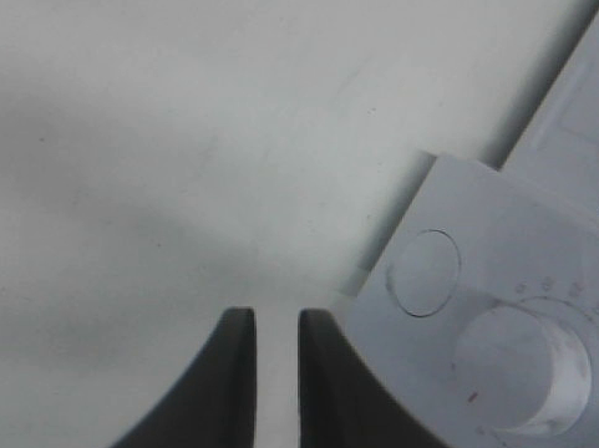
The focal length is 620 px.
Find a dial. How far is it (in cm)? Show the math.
Location: (519, 372)
Edge pixels: (507, 432), (537, 315)
Size in the image = sqrt((537 - 507)^2 + (432 - 315)^2) = 121 px
Real size: about 3.4 cm
Distance from the camera = focal length * real size / size in the image = 620 * 3.4 / 121 = 17.4 cm
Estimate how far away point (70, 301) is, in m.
0.251
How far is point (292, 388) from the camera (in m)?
0.312
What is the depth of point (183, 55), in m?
0.228
